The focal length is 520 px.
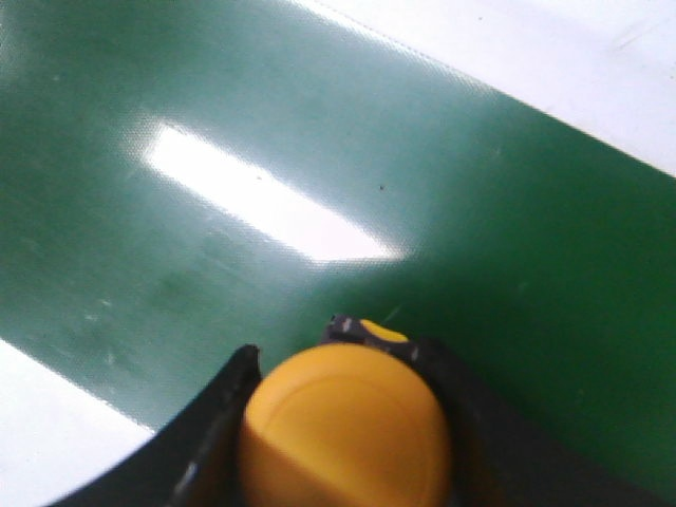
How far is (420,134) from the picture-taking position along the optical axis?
0.556ft

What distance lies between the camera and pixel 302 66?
0.176 metres

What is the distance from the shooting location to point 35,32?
0.620 feet

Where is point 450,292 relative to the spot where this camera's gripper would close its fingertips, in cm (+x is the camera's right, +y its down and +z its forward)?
(3.4, -1.6, 4.8)

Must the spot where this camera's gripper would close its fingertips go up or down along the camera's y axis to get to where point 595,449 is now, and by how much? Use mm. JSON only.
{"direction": "down", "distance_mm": 30}

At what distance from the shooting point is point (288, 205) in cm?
17.2

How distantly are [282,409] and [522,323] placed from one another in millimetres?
101

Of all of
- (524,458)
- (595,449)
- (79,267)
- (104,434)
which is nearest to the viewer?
(524,458)

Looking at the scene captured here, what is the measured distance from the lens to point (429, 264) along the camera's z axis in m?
0.166

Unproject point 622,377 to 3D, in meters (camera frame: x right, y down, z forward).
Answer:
(0.087, 0.041, 0.158)

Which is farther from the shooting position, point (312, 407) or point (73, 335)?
point (73, 335)

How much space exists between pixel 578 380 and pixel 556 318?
0.020 m

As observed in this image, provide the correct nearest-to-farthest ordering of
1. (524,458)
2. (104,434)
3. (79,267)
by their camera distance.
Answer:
(524,458)
(79,267)
(104,434)

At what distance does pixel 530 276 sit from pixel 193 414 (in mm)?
116

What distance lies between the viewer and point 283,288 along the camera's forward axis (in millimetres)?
170

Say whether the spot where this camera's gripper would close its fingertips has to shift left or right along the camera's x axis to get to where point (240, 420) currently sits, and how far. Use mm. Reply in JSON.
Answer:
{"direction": "left", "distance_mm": 19}

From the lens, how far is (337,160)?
0.563ft

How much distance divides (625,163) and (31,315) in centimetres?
20.0

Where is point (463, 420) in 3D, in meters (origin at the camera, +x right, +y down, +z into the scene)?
(0.020, 0.029, 0.083)

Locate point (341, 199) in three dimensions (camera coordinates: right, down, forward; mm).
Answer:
(2, -14, 170)

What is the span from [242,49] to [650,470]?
7.25 inches

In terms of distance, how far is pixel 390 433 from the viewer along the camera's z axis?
84 millimetres

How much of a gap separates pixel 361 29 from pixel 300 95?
0.030 meters

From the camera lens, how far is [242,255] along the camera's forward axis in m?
0.172

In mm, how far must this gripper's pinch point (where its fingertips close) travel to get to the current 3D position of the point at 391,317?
52

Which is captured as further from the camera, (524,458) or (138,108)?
(138,108)

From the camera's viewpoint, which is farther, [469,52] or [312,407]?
[469,52]
